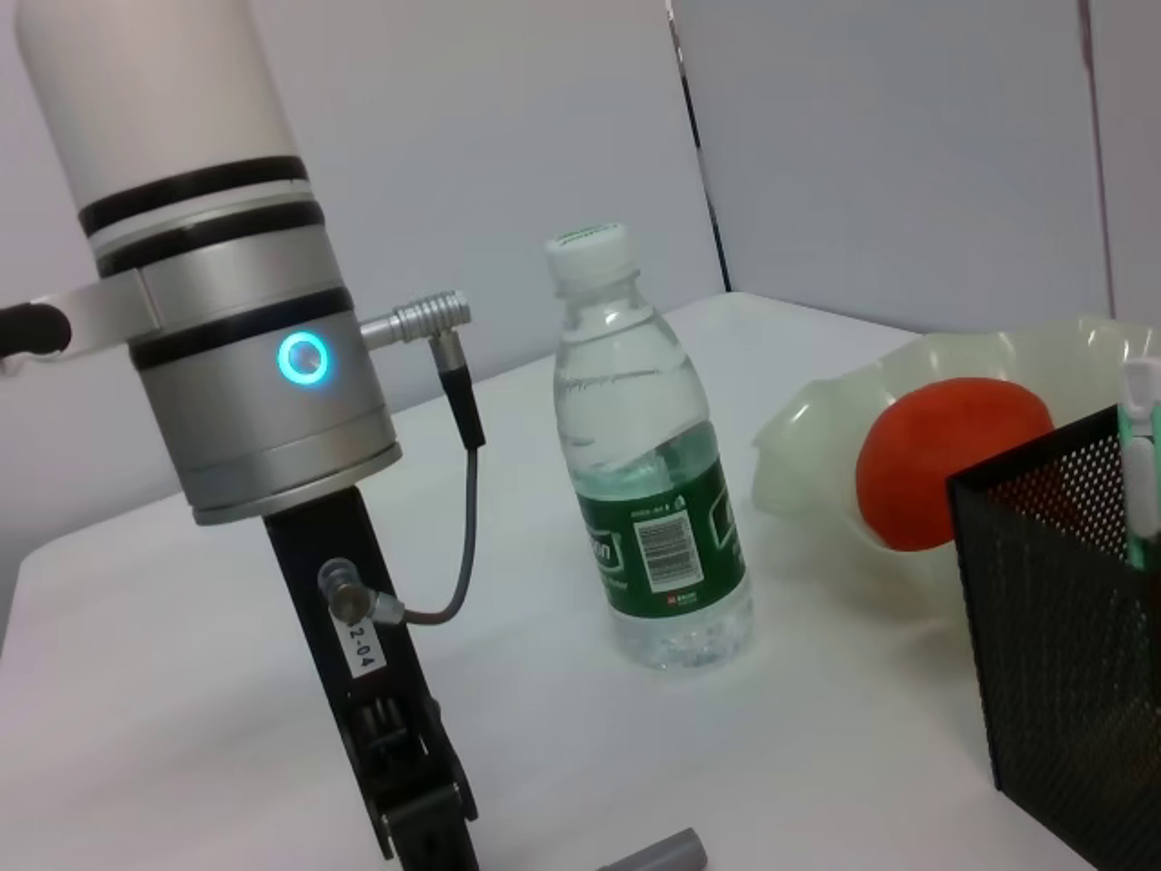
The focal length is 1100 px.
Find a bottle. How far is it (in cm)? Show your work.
Pixel: (652, 510)
Opposite edges: (584, 230), (696, 666)
Size in pixels = sqrt((696 - 584)^2 + (666 - 230)^2) = 450 px
Actual size: about 17.8 cm
Depth = focal length * actual size / size in pixels = 1100 * 17.8 / 450 = 43.5 cm
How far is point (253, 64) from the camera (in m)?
0.27
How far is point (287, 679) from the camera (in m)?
0.53
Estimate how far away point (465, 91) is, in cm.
84.6
